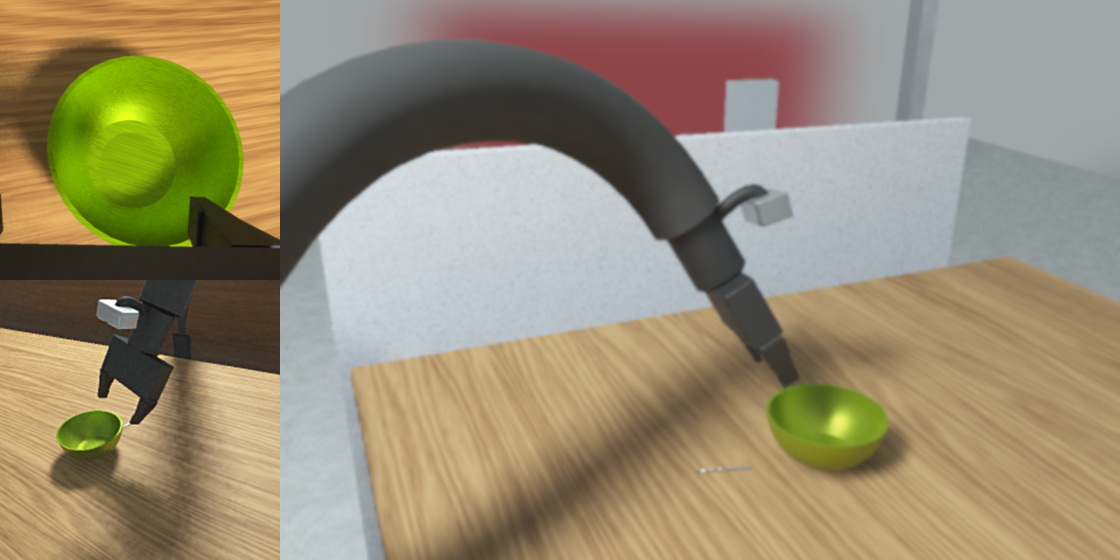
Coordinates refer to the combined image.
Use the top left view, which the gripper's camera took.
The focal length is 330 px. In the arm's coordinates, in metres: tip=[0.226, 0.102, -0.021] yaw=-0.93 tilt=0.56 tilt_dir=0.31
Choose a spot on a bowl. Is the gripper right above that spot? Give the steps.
Bowl: pixel (142, 150)
Where the gripper would land: (85, 218)
Error right in the image ≈ 0.042 m
Error up in the image ≈ 0.051 m
Image right, in the arm's axes = (cos(yaw), sin(yaw)) = (cos(-0.93), sin(-0.93)) = (0.598, -0.802)
Image up, in the arm's axes = (-sin(yaw), cos(yaw)) = (0.802, 0.598)
Move = error right × image right + error up × image up = 0.042 × (0.598, -0.802) + 0.051 × (0.802, 0.598) = (0.066, -0.003) m
Goal = tip + move = (0.226, 0.102) + (0.066, -0.003) = (0.292, 0.099) m
Length of the move = √(0.066² + (-0.003)²) = 0.066 m
Lined up (within 0.02 m)? 0.066 ≥ 0.02, so no
